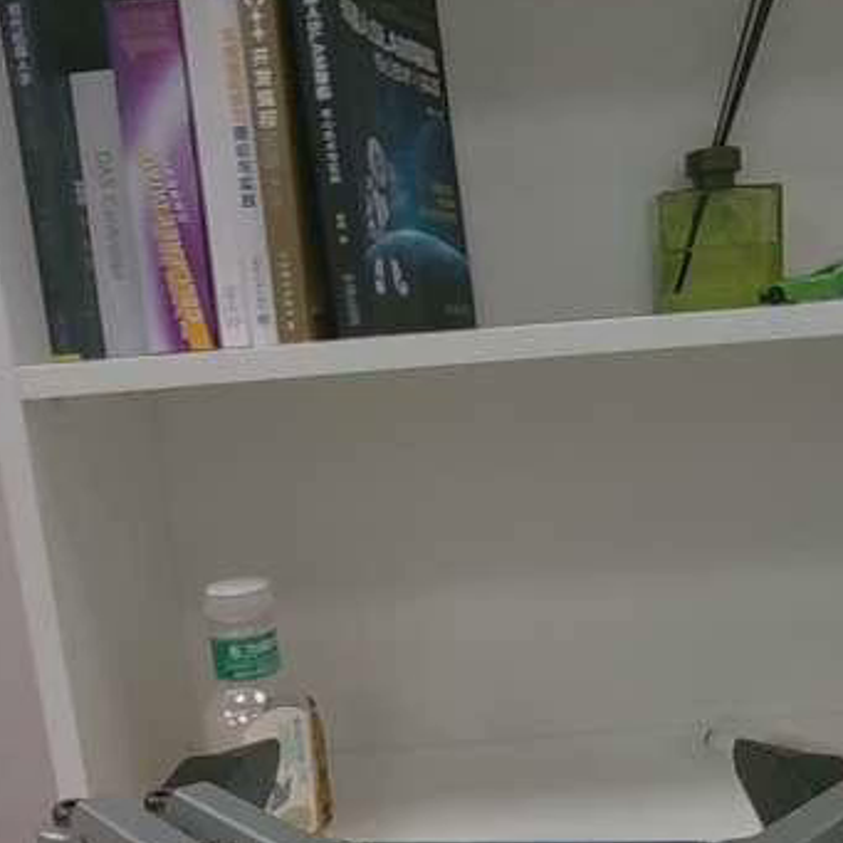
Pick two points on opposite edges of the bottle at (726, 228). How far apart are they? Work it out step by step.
Real size ≈ 8.9 cm
Endpoints: (658, 228), (782, 228)
Apparent size = 782 − 658 = 124 px
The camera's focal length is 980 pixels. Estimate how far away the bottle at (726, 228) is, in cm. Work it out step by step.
Depth = focal length × real size / apparent size = 980 × 8.9 / 124 = 70.3 cm
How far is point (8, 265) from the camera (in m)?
0.529
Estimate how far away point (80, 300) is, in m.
0.588
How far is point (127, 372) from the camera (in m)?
0.530
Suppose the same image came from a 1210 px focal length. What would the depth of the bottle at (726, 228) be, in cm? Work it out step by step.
Depth = focal length × real size / apparent size = 1210 × 8.9 / 124 = 86.8 cm
